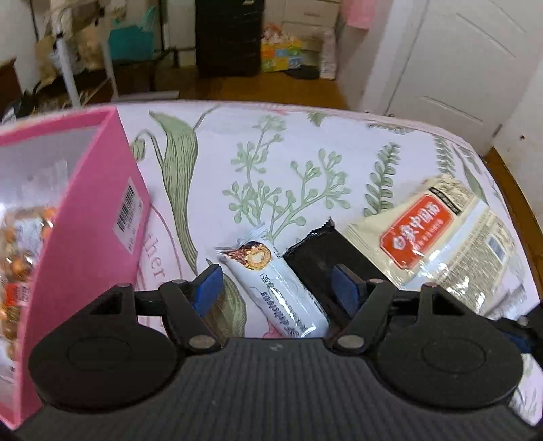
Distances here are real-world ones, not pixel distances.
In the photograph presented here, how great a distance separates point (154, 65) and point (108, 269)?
1317 millimetres

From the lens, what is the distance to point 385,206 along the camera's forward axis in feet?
0.795

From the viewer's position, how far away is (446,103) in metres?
0.989

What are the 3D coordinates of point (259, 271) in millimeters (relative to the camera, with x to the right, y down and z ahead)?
(-10, 42, 170)

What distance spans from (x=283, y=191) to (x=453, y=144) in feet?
1.113

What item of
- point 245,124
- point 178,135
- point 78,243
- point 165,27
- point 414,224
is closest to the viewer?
point 78,243

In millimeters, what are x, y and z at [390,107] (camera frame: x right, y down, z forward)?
(562, -497, 1067)

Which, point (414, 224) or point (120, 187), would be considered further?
point (414, 224)

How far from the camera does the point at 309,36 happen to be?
1.291 meters

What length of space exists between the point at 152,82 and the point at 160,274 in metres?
1.254

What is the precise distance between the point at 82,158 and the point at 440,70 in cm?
131.0

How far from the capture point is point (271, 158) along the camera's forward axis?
0.877 ft

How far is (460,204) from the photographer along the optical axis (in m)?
0.198

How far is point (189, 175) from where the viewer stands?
241 mm

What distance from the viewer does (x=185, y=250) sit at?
19.5 centimetres

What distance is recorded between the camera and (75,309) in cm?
9.2

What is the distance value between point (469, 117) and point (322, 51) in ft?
3.097

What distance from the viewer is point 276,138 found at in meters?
0.289

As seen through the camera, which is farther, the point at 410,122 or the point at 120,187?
the point at 410,122

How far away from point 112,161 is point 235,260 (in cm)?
11.0

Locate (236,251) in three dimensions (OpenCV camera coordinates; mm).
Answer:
(-28, 30, 187)

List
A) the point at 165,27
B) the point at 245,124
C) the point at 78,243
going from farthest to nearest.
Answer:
the point at 165,27 → the point at 245,124 → the point at 78,243
